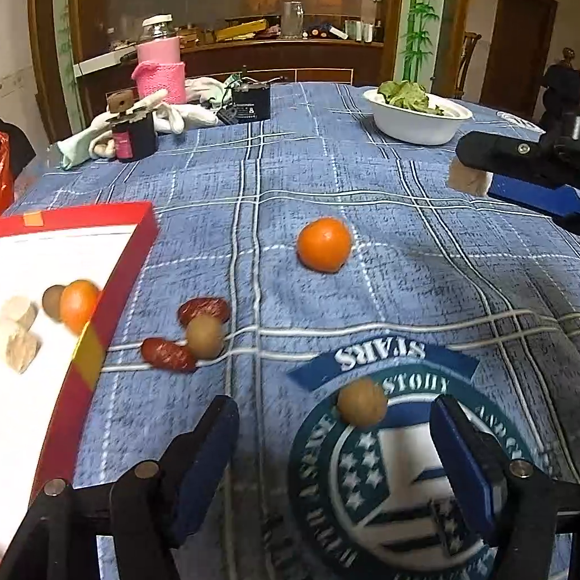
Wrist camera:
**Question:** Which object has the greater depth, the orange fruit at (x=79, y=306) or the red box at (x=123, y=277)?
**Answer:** the red box

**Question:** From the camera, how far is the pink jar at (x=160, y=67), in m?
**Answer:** 0.365 m

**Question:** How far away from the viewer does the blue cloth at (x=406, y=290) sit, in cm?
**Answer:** 21.5 cm

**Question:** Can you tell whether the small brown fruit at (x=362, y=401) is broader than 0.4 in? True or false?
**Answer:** true

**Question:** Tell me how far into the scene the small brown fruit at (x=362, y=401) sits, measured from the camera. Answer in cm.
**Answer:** 14.6 cm

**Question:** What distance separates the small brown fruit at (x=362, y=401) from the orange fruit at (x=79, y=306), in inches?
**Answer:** 6.2 in

